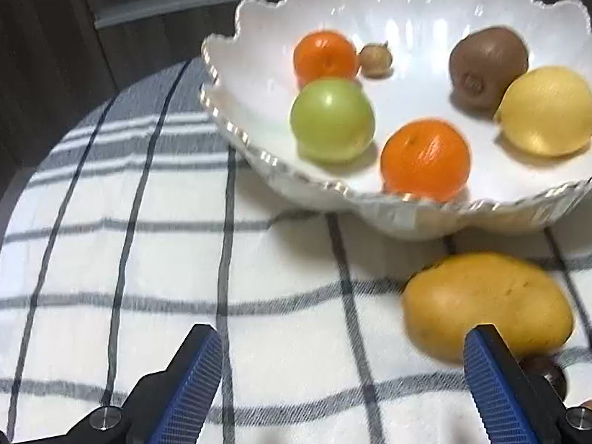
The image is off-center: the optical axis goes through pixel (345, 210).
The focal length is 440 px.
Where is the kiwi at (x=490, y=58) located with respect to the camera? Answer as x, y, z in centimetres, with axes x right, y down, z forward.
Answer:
[9.2, -9.9, 25.4]
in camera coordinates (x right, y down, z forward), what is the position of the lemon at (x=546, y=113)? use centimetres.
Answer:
[11.4, -5.9, 22.7]
